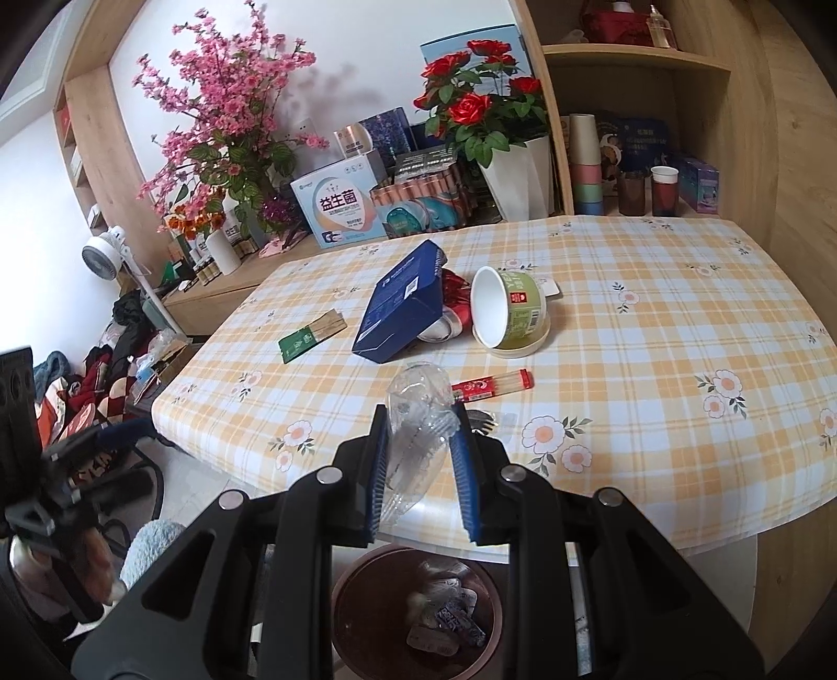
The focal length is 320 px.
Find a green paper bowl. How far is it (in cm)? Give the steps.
Pixel: (510, 312)
Endpoints: (508, 271), (508, 343)
Apparent size = 343 - 271 = 72 px
Physical size: about 7.3 cm
Distance from the camera = focal length * physical size / apparent size = 320 * 7.3 / 72 = 32.4 cm
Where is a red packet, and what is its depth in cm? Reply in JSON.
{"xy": [491, 385], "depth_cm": 31.6}
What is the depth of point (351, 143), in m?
0.803
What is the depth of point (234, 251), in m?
1.214
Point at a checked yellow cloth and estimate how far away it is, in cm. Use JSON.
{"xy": [654, 335], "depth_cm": 29.8}
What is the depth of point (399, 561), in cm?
44.2
